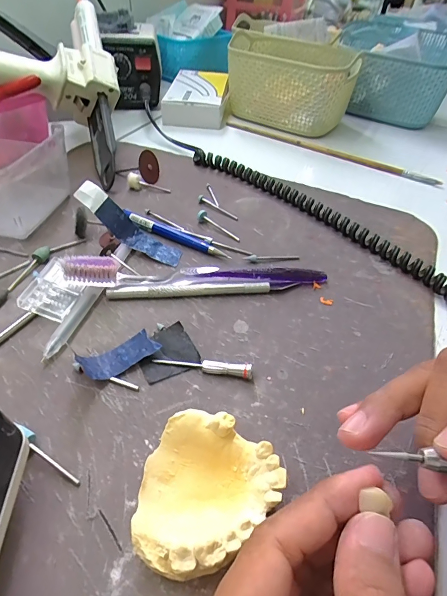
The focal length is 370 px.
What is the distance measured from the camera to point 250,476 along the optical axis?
0.545ft

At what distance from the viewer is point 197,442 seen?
17.6 centimetres

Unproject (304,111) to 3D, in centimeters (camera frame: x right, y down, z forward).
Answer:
(10.1, -23.1, 45.8)

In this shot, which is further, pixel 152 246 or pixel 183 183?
pixel 183 183

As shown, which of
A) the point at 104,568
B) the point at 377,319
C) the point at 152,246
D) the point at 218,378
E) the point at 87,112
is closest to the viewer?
the point at 104,568

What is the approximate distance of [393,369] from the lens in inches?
9.05

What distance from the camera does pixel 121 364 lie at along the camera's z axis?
21.7cm

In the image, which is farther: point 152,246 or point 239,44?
point 239,44

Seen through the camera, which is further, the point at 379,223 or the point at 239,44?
the point at 239,44

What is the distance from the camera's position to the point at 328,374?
0.225m

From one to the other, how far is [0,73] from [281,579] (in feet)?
1.373

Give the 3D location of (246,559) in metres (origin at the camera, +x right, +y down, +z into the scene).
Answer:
(0.007, 0.079, 0.111)

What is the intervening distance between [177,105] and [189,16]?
11.50 inches

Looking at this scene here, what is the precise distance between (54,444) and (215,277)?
14.3 cm

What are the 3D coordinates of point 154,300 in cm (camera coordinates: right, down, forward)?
(-4.9, 0.2, 25.9)

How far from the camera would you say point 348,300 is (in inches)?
10.69

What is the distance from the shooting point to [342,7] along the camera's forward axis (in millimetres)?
1040

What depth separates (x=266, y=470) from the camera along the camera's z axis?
0.541ft

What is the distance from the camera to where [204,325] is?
24.7 cm

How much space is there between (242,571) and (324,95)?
475 millimetres

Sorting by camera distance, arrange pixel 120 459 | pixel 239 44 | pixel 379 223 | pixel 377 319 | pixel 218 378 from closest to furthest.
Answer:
pixel 120 459
pixel 218 378
pixel 377 319
pixel 379 223
pixel 239 44

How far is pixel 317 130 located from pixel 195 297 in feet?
1.090

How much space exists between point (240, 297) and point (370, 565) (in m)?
0.180
